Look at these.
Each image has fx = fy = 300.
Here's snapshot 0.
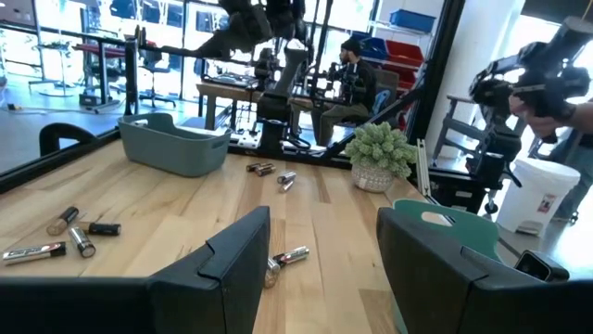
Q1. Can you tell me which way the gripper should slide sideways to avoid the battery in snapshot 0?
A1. right

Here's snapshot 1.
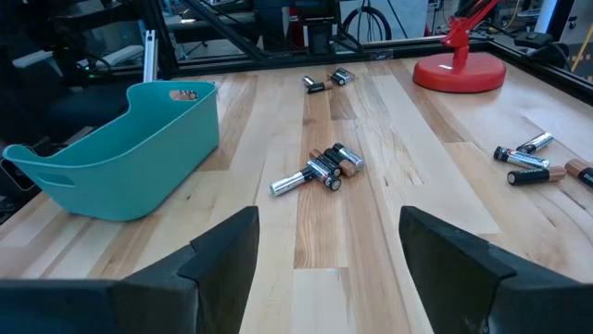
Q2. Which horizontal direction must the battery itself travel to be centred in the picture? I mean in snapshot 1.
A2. left

